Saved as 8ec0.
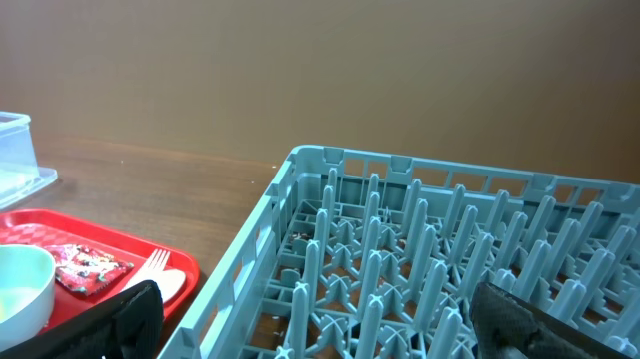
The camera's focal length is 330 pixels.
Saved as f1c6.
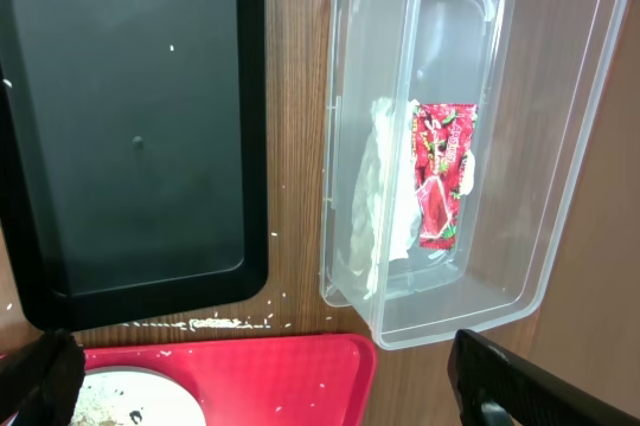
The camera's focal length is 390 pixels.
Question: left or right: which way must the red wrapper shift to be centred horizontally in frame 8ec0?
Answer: Right.

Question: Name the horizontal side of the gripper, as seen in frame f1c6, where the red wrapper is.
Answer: Right.

